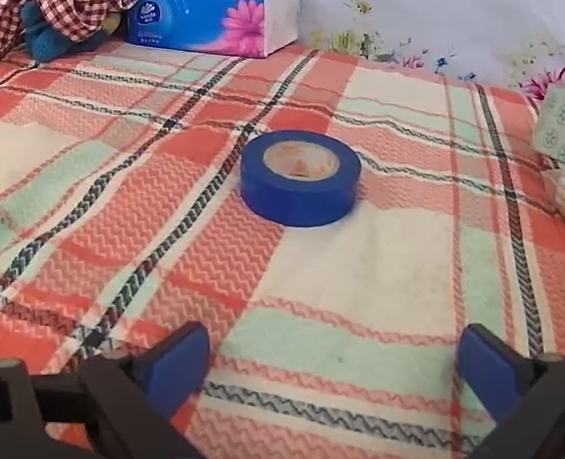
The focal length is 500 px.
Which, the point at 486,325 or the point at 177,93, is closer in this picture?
the point at 486,325

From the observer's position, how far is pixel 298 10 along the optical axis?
441 millimetres

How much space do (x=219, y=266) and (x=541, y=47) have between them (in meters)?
0.392

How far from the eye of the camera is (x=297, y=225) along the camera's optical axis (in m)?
0.216

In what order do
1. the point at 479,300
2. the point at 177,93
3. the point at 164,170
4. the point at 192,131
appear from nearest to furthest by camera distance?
the point at 479,300
the point at 164,170
the point at 192,131
the point at 177,93

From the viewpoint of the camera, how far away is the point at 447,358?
16.0 centimetres

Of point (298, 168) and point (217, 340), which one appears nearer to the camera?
point (217, 340)

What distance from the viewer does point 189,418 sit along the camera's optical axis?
0.437 ft

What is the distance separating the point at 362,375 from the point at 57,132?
0.712 feet

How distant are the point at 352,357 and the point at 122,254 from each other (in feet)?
0.317

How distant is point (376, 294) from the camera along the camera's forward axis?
0.605 ft

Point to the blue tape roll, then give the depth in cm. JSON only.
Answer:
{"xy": [301, 177], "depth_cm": 22.0}

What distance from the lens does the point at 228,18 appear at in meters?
0.376

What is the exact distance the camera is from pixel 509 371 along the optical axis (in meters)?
0.099

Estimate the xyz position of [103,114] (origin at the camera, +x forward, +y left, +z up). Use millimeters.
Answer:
(288, 113, 71)

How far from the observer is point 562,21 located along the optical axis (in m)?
0.383

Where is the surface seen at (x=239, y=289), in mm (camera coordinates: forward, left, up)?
(180, 16, -22)

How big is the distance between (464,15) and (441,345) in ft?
1.188
